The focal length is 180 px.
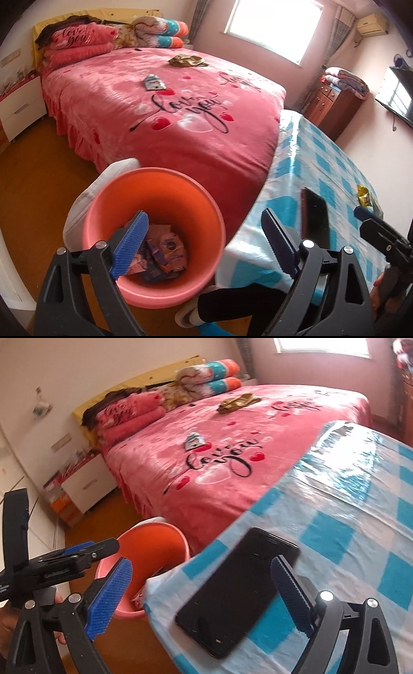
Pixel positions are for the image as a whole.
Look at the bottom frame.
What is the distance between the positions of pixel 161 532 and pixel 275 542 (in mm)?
280

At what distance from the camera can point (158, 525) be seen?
0.395 meters

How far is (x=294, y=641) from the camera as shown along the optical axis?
0.113 metres

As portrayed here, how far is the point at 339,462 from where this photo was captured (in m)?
0.251

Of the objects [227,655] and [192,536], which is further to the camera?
[192,536]

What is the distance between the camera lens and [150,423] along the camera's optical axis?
1.527 m

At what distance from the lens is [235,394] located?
1.586 metres

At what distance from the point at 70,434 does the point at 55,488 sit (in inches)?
24.56

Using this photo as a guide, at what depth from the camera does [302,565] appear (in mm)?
163

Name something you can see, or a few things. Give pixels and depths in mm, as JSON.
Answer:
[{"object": "phone", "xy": [231, 595], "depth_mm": 158}]

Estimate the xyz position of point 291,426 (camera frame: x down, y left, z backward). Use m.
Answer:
(-0.314, -0.337, -0.626)

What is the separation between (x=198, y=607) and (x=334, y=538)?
0.540 ft

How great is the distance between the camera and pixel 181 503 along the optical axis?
20.10 inches

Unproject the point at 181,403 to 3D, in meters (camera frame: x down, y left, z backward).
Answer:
(-1.092, 0.264, -1.734)

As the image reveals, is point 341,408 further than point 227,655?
Yes

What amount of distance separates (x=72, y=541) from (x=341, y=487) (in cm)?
190.7

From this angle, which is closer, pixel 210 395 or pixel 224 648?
pixel 224 648

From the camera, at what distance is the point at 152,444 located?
0.998m
